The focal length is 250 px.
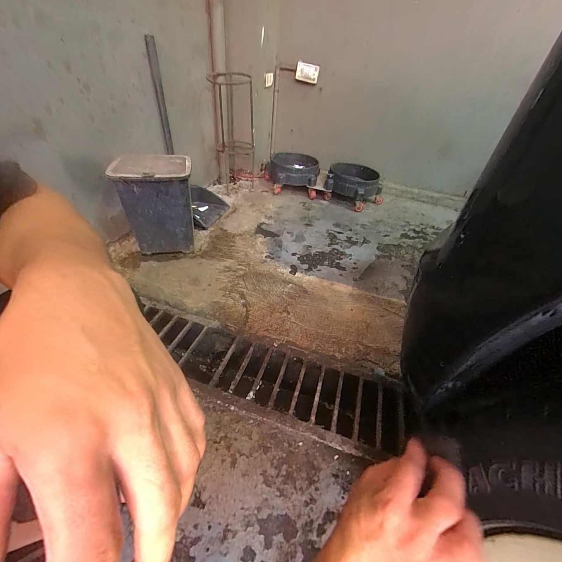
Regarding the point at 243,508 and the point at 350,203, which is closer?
the point at 243,508

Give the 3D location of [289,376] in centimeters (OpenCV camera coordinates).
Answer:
(2.5, 29.2, 78.1)

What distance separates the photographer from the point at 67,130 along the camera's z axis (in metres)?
0.750

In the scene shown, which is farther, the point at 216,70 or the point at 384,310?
the point at 216,70

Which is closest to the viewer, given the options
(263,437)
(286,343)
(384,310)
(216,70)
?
(263,437)

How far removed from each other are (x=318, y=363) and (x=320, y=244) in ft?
1.902

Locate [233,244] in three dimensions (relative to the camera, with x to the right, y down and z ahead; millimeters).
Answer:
(-198, -152, 1058)

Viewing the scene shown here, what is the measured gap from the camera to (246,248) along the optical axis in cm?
104.4

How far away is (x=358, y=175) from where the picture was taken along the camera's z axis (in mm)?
1569

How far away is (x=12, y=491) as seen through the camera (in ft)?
0.346

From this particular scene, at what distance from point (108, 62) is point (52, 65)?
18.1 cm

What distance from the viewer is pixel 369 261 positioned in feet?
3.492

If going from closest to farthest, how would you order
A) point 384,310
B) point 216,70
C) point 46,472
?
point 46,472, point 384,310, point 216,70

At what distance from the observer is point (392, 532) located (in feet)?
0.739

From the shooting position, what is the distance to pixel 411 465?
25.1cm

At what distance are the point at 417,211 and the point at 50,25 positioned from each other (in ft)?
5.313

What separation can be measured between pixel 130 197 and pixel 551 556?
1036 millimetres

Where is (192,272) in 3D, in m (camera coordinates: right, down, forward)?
(-0.308, -0.028, 0.888)

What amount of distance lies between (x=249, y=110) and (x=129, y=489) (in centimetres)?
152.7

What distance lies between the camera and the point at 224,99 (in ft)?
3.872

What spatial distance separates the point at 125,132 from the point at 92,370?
1147 mm

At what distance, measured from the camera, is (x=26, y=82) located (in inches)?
24.58

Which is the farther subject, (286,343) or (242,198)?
(242,198)
